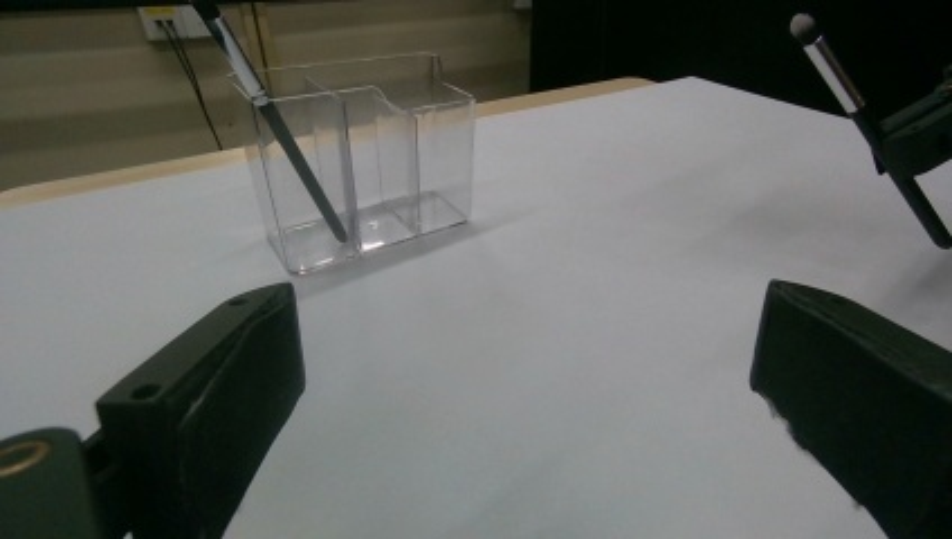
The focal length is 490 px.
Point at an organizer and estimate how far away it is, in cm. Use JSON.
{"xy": [378, 117], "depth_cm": 26.0}
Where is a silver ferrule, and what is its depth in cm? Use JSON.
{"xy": [820, 55], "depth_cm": 21.2}
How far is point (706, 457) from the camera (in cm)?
19.4
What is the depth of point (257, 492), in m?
0.18
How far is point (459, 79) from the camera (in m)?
1.80
